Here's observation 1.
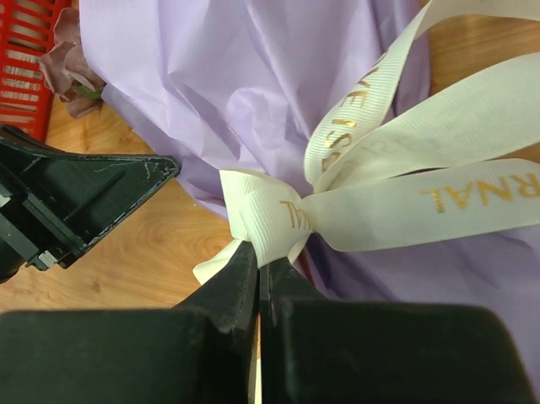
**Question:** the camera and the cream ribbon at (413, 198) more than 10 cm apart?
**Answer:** Yep.

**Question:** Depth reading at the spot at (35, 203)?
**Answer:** 21.1 cm.

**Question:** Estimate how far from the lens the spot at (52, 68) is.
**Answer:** 32.2 cm.

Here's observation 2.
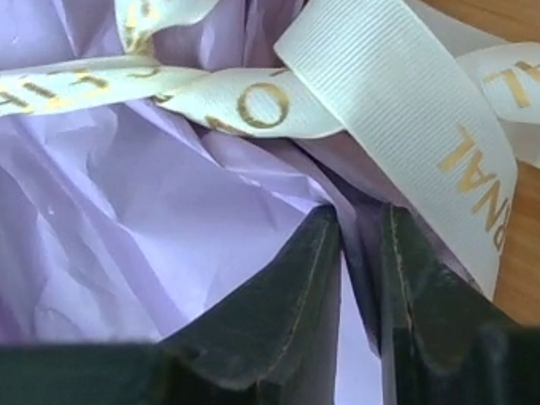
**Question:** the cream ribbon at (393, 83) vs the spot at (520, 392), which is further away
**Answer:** The cream ribbon at (393, 83).

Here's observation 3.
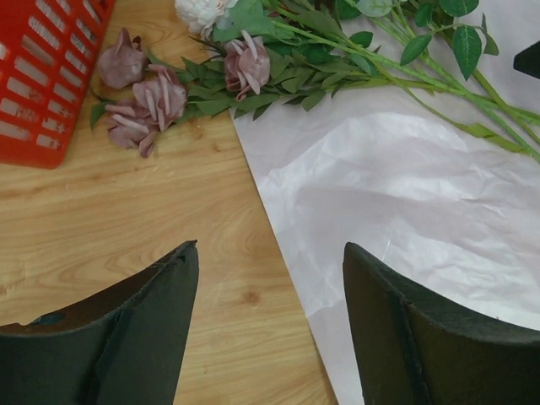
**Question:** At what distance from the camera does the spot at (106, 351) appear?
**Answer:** 6.6 cm.

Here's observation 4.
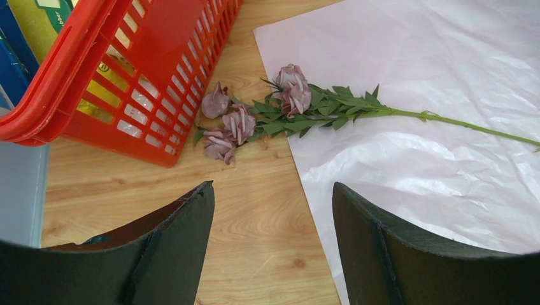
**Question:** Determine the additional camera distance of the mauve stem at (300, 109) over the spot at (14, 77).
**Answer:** 11.3 cm.

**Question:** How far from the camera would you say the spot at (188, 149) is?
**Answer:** 39.1 cm.

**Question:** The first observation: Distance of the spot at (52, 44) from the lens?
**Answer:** 43.1 cm.

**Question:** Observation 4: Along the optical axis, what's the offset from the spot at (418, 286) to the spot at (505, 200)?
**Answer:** 27.4 cm.

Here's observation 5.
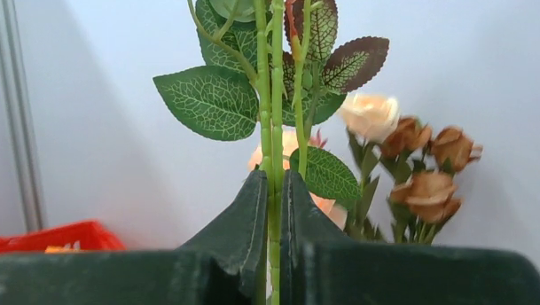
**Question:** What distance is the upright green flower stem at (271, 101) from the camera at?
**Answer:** 14.0 cm.

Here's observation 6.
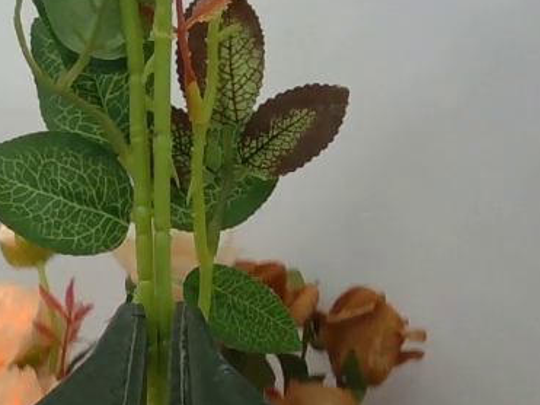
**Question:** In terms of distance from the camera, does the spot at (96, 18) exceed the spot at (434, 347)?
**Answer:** Nope.

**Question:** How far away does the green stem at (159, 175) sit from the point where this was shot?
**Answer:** 13.8 cm.

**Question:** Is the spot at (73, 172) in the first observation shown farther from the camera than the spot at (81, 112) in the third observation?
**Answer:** Nope.

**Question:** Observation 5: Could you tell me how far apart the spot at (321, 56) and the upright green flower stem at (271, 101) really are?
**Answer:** 2.8 cm.

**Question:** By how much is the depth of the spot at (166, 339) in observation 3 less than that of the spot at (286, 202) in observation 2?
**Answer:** 4.6 cm.

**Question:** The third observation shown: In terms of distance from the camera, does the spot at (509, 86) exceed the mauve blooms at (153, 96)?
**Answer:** Yep.

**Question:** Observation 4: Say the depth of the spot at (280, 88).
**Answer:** 37.3 cm.

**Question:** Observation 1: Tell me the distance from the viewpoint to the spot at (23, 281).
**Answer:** 52.1 cm.

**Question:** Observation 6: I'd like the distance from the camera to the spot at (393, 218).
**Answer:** 31.7 cm.

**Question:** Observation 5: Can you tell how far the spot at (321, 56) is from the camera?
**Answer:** 14.7 cm.

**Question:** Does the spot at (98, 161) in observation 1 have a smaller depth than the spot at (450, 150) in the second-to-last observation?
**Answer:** Yep.

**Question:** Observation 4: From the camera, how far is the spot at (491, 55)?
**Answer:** 39.1 cm.

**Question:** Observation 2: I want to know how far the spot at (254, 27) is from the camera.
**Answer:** 14.9 cm.

